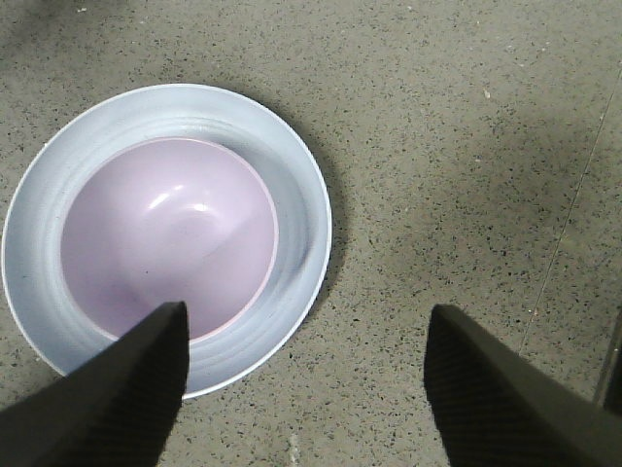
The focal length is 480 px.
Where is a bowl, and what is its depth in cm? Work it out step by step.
Location: (83, 233)
Opposite edges: (10, 206), (326, 266)
Size in the image = sqrt((326 - 10)^2 + (266 - 206)^2) = 322 px
Actual size ≈ 22.6 cm
Depth = focal length * actual size / size in the image = 480 * 22.6 / 322 = 33.7 cm
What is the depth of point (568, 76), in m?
0.412
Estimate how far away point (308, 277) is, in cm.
33.4
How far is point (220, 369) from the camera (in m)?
0.311
